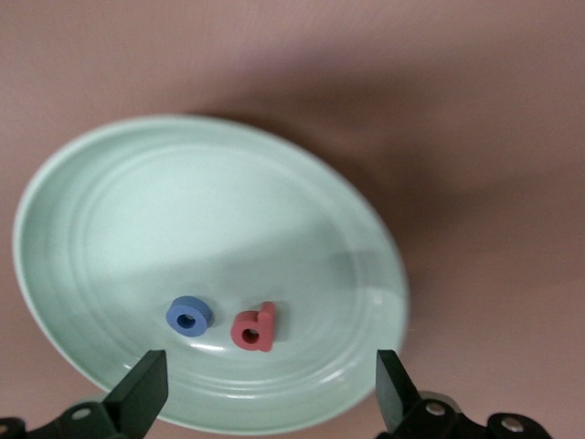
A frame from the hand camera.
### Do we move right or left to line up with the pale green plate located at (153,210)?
left

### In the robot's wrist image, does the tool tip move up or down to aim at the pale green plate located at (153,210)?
up

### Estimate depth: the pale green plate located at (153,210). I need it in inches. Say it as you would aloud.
seven inches

